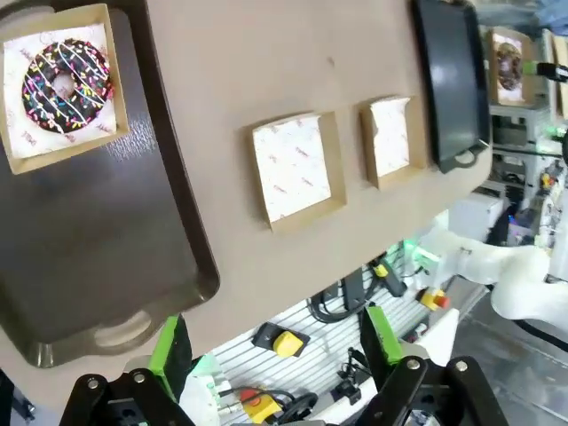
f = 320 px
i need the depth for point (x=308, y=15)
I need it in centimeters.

Around 39.4 centimeters.

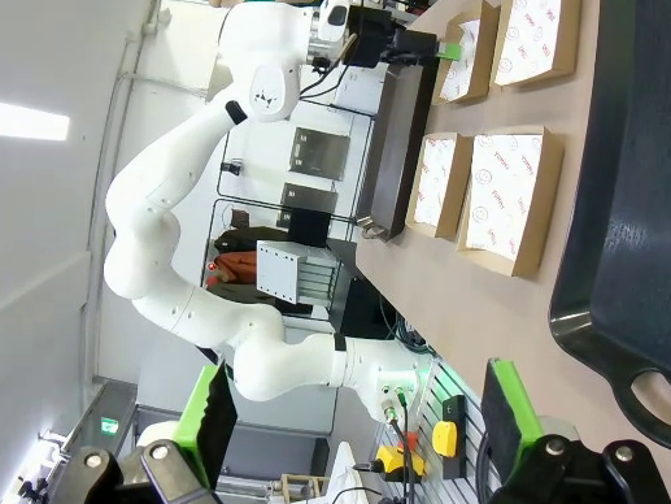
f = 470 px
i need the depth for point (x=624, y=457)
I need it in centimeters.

Around 8.6 centimeters.

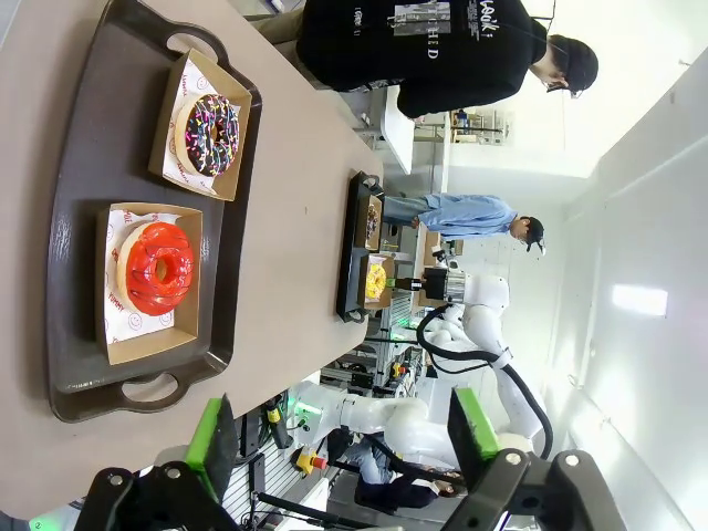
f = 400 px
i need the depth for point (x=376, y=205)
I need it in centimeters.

Around 107.7 centimeters.

